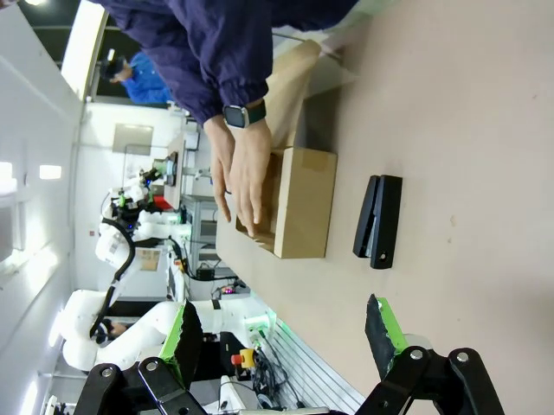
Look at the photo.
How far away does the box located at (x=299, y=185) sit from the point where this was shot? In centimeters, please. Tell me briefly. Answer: 50 centimeters from the camera.
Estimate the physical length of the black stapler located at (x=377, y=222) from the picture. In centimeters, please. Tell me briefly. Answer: About 12 centimeters.
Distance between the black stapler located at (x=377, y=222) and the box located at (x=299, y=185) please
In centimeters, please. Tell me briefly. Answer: 16 centimeters or so.
